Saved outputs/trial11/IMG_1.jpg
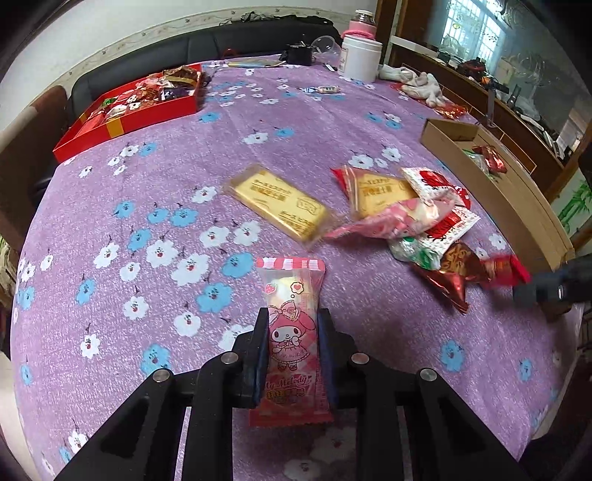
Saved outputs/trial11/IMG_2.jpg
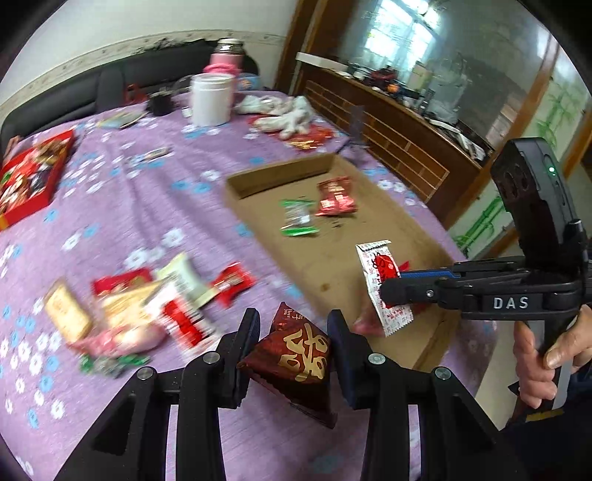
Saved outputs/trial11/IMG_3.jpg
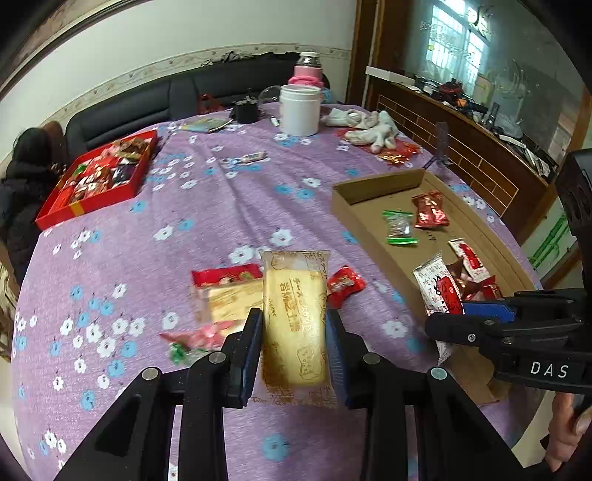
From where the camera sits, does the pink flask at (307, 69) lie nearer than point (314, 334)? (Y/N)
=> N
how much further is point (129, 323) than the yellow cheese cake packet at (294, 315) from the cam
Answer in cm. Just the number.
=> 6.4
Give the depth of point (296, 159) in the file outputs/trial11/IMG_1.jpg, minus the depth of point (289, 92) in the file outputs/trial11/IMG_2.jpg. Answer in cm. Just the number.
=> -113.1
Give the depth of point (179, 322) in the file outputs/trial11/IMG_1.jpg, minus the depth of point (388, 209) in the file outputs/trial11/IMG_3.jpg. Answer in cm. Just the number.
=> -18.1
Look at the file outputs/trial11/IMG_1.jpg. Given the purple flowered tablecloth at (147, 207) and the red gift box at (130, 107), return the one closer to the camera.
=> purple flowered tablecloth
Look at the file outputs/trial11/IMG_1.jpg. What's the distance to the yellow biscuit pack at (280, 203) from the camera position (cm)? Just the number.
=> 16.1
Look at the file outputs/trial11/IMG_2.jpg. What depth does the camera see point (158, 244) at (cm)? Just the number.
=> 22.1
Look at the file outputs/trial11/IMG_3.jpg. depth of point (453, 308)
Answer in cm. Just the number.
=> 12.4
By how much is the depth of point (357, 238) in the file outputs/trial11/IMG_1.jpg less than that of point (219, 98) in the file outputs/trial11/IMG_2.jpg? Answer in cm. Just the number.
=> 18.6
